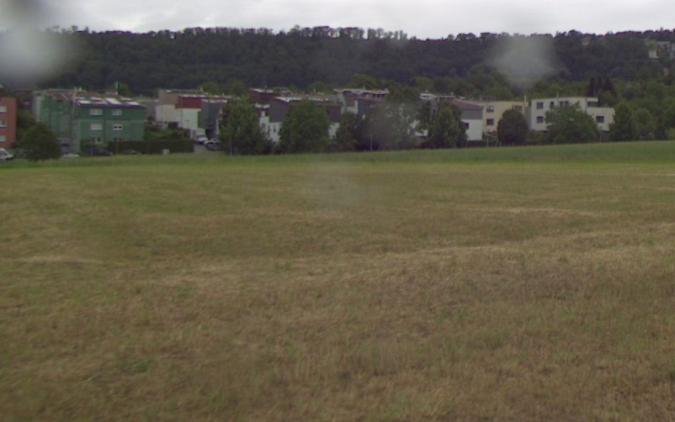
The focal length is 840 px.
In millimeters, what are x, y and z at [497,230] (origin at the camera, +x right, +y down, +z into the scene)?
(2265, 271, 11640)

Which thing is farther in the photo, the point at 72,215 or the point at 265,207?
the point at 265,207

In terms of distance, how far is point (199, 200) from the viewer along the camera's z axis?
18679 mm

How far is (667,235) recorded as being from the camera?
1026 centimetres

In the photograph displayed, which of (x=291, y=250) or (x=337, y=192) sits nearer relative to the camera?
(x=291, y=250)

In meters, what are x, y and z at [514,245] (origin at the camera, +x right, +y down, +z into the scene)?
(2.10, 0.39, 9.76)

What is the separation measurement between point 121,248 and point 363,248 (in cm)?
318

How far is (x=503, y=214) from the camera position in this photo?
45.0 feet

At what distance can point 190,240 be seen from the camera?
11.6m

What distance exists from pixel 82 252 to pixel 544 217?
6.81 metres

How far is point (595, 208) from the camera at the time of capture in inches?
560

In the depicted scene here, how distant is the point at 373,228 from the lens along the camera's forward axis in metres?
12.3

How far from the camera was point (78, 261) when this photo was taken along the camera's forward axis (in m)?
9.99

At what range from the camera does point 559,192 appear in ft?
63.1

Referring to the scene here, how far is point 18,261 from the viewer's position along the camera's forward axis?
10.2 metres

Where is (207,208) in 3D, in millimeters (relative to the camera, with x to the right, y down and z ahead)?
(-2376, -76, 16134)

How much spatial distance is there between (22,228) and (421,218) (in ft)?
20.6

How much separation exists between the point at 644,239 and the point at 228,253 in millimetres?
5050

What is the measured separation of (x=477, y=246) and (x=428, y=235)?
1520 millimetres

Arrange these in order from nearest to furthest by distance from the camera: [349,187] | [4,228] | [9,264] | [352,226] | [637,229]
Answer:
[9,264], [637,229], [352,226], [4,228], [349,187]

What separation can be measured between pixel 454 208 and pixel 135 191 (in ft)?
34.0

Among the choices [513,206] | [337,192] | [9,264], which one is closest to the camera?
[9,264]

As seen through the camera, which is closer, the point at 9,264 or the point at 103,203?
the point at 9,264
